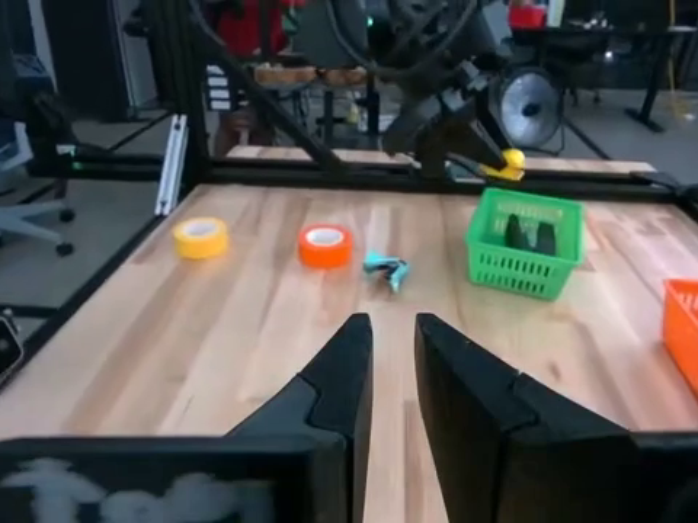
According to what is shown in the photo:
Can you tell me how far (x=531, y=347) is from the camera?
1.385 ft

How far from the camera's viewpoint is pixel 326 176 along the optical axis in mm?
730

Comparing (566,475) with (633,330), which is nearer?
(566,475)

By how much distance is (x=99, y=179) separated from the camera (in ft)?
2.54

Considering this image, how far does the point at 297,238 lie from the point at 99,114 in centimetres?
356.9

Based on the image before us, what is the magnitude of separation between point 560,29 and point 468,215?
11.779ft

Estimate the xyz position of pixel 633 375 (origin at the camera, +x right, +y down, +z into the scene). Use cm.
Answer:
(24.1, 9.7, 39.3)

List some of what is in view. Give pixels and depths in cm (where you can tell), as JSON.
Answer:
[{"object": "green basket", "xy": [522, 241]}, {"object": "staple remover", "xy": [387, 268], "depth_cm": 51.3}]

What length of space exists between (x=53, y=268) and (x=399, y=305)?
2.14 meters

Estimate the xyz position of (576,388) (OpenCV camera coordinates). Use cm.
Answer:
(18.6, 10.4, 38.0)

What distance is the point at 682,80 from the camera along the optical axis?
4.40m

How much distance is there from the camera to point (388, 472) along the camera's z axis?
0.32 m

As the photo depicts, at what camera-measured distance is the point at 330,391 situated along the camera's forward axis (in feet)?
0.23

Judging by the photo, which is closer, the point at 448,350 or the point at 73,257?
the point at 448,350

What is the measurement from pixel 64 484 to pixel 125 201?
300.7 centimetres

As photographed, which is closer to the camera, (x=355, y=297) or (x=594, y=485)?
(x=594, y=485)

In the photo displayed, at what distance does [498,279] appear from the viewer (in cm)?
49.0

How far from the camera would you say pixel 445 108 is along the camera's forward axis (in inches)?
15.65
